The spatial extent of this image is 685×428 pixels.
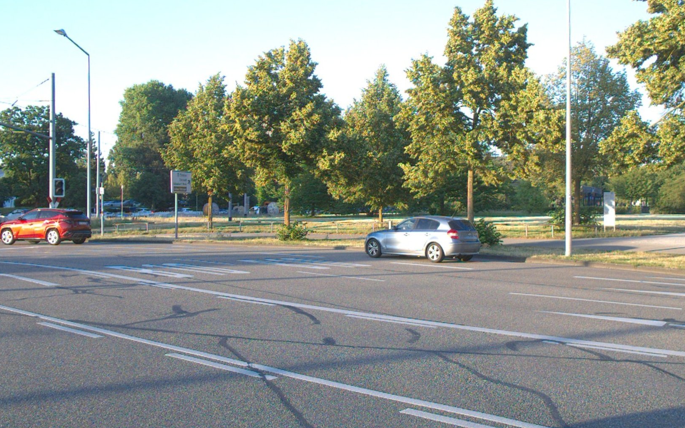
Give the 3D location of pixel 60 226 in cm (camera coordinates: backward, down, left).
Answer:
(-3105, 53, 1285)

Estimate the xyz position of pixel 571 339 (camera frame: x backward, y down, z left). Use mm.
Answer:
(-8401, 1471, -2814)

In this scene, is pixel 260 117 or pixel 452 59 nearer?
pixel 452 59

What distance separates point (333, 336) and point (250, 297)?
3.95 meters

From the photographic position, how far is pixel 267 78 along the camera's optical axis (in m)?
32.1

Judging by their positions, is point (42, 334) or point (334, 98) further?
point (334, 98)

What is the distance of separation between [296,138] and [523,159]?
10.4 m

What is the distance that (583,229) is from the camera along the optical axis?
3314 cm

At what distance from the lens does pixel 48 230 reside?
103 ft

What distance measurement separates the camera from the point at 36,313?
32.6ft

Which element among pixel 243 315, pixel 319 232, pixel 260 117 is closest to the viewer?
pixel 243 315

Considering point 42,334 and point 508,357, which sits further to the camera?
point 42,334

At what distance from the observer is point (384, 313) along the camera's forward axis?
405 inches

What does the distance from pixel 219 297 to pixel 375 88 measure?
2925 cm

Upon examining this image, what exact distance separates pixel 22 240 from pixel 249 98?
40.9ft

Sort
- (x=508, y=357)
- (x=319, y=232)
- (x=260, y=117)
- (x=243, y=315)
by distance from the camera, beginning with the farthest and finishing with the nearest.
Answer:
(x=319, y=232) > (x=260, y=117) > (x=243, y=315) > (x=508, y=357)

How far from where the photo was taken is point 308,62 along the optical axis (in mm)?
33256

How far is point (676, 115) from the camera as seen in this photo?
2098 centimetres

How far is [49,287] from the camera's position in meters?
13.3

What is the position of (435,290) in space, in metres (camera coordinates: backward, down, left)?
(-13.53, 1.44, -1.84)

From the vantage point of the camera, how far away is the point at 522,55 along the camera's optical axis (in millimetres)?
27393

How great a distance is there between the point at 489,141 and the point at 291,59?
11774 mm

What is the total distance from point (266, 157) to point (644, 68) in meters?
17.5
